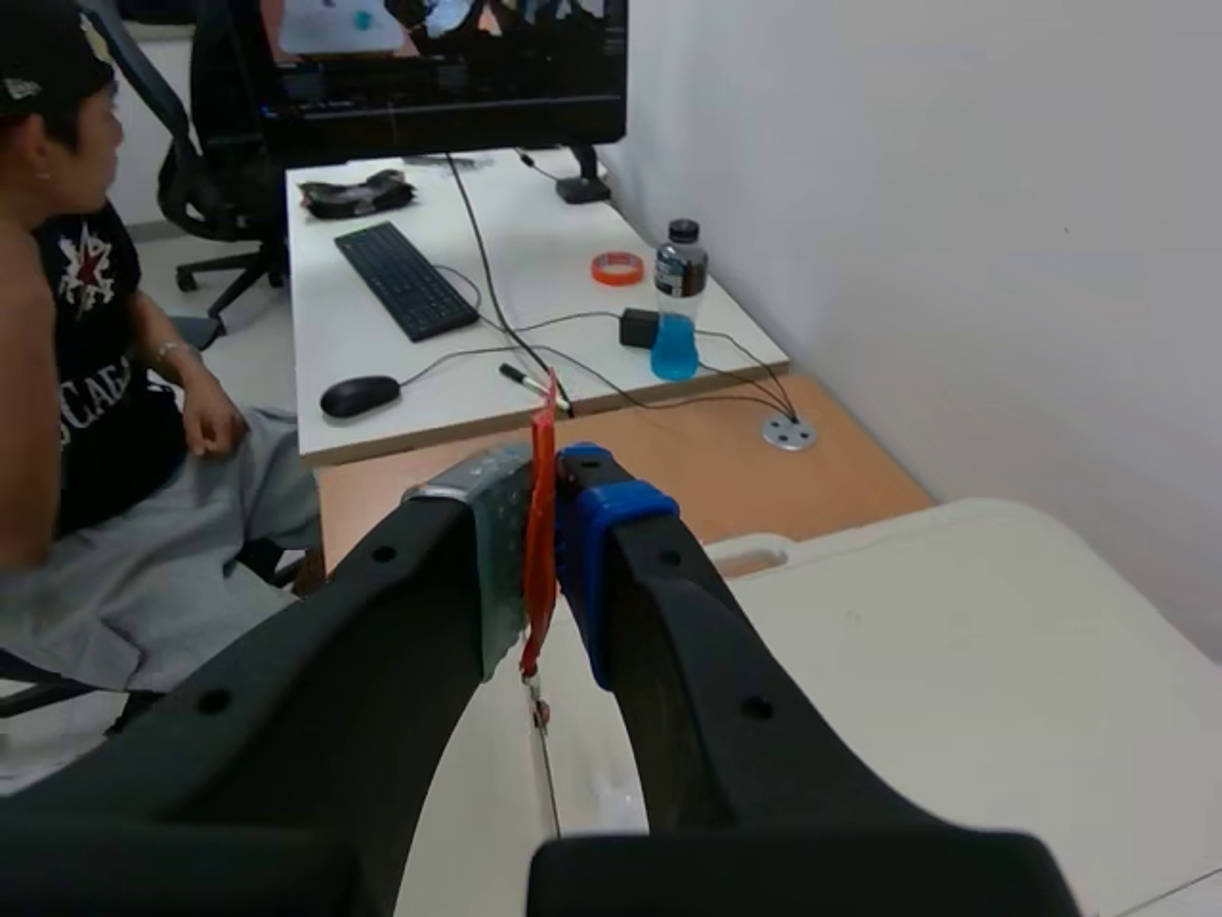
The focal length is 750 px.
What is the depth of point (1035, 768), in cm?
42.1
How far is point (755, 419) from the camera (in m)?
1.027
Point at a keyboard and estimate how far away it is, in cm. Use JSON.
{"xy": [413, 291], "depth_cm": 122.9}
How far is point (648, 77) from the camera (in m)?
1.461
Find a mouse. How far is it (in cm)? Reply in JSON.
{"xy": [350, 400], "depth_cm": 99.0}
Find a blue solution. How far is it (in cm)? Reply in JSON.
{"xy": [676, 362], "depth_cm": 107.8}
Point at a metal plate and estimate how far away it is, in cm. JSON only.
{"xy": [795, 438], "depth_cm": 99.8}
